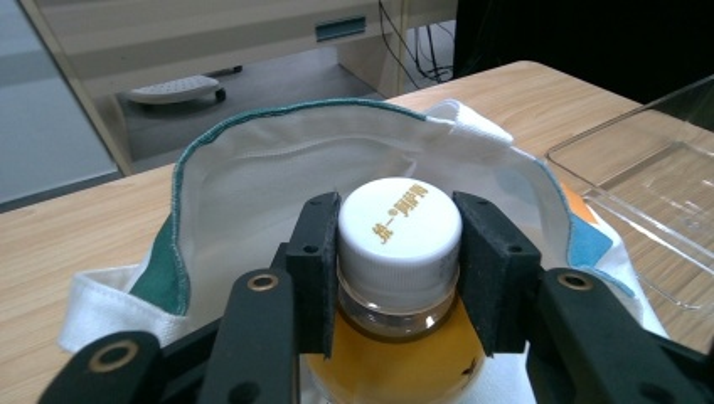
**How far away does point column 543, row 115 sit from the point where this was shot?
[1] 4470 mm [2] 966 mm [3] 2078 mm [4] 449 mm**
4

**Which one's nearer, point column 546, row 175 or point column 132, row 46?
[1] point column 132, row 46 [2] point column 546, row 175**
2

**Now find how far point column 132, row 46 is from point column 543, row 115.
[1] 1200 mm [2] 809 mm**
1

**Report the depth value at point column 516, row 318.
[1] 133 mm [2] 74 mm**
2

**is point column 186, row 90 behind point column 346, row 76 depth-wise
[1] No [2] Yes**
1

